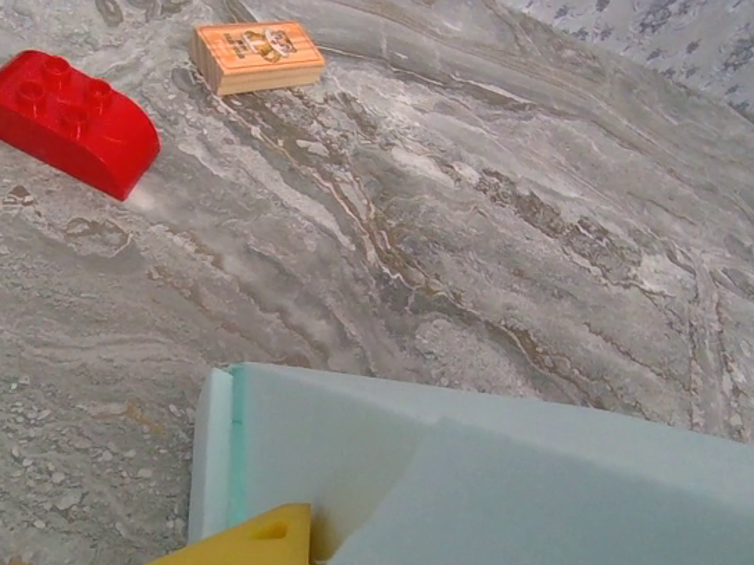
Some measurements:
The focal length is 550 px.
<question>Suppose the small red studded plastic block at (59, 114) stays put and the small printed wooden block at (238, 56) is blown toward it. Would the small printed wooden block at (238, 56) drift to the right in the photo?</question>
<answer>No.</answer>
<question>Nudge the small printed wooden block at (238, 56) a little leftward in the picture: are the small red studded plastic block at (59, 114) and the small printed wooden block at (238, 56) then further apart or closer together?</question>
<answer>Closer together.</answer>
